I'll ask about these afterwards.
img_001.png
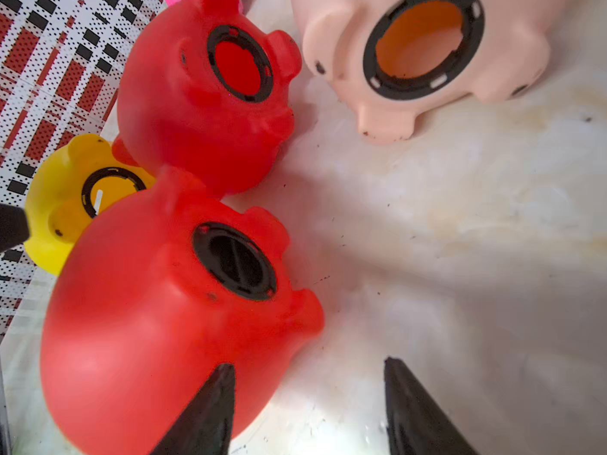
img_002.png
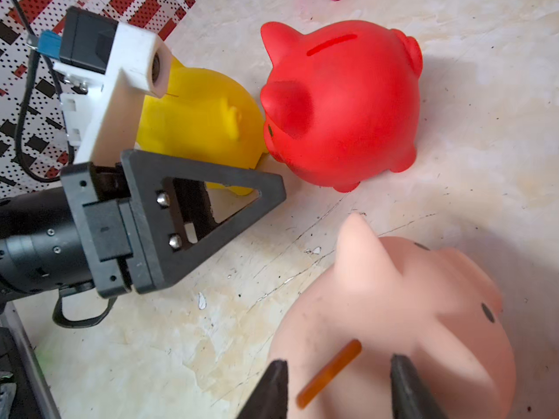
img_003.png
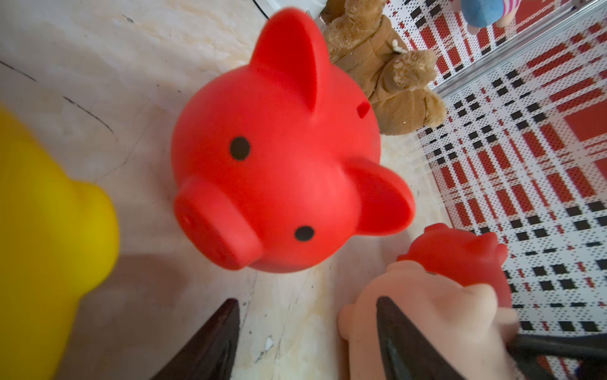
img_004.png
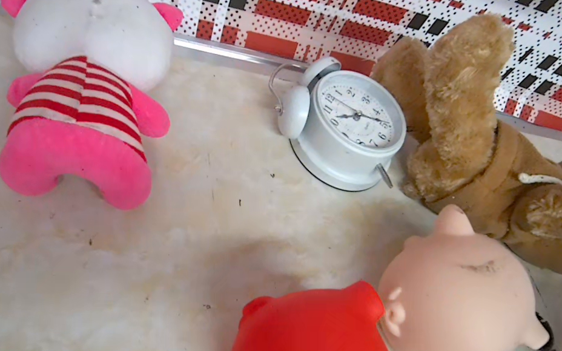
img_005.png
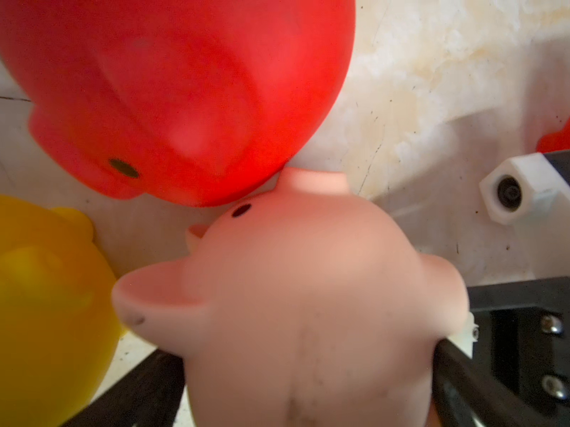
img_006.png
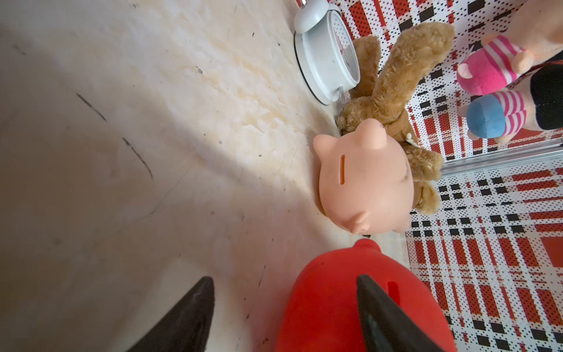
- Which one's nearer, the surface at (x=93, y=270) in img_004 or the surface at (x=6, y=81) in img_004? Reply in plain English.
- In the comparison between the surface at (x=93, y=270) in img_004 and the surface at (x=6, y=81) in img_004, the closer to the camera is the surface at (x=93, y=270) in img_004.
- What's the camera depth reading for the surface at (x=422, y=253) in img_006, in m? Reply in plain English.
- Measured from the camera, the surface at (x=422, y=253) in img_006 is 0.663 m away.
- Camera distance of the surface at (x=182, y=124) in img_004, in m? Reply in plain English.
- The range from the camera to the surface at (x=182, y=124) in img_004 is 0.394 m.
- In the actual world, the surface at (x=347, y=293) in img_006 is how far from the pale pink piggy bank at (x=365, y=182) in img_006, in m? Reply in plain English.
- The actual distance between the surface at (x=347, y=293) in img_006 and the pale pink piggy bank at (x=365, y=182) in img_006 is close to 0.111 m.
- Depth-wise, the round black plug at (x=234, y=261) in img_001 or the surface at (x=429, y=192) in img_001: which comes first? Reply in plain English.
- Of the round black plug at (x=234, y=261) in img_001 and the surface at (x=429, y=192) in img_001, nearest the camera position is the round black plug at (x=234, y=261) in img_001.
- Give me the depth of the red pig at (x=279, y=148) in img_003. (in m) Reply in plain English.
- The red pig at (x=279, y=148) in img_003 sits 0.074 m from the camera.
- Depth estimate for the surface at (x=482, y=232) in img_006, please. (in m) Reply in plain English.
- Looking through the camera, the surface at (x=482, y=232) in img_006 is about 0.593 m away.
